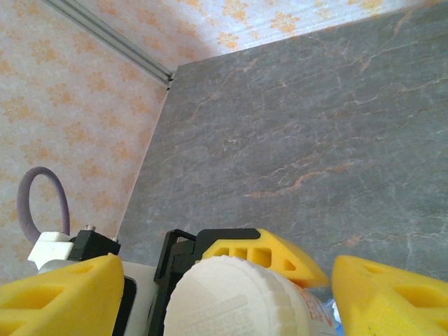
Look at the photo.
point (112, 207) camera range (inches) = 29.7
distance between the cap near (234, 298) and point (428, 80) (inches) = 15.8
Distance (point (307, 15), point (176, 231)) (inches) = 17.7
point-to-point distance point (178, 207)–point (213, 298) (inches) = 19.8
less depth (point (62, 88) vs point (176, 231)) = point (176, 231)
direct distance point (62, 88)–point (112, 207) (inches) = 12.9
